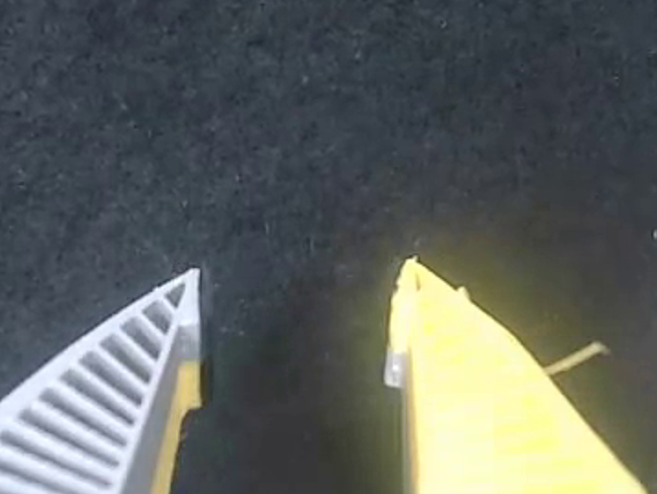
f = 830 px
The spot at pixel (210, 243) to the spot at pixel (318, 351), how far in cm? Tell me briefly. It's about 3 cm.
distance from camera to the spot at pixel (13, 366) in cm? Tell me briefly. Roughly 16 cm.
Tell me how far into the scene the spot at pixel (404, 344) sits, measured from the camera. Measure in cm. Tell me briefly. It's roughly 12 cm from the lens.
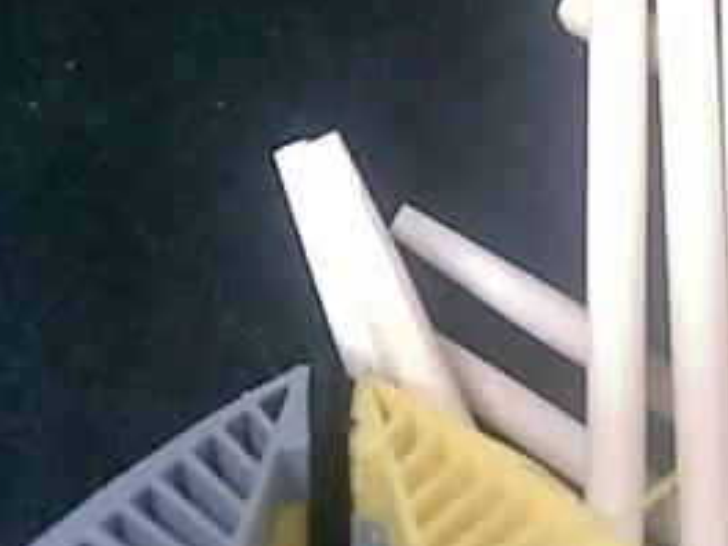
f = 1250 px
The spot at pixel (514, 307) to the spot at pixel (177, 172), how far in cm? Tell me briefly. It's about 4 cm.
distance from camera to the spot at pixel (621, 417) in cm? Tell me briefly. Roughly 13 cm.
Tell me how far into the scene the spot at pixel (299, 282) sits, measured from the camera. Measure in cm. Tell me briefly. It's roughly 15 cm from the lens.
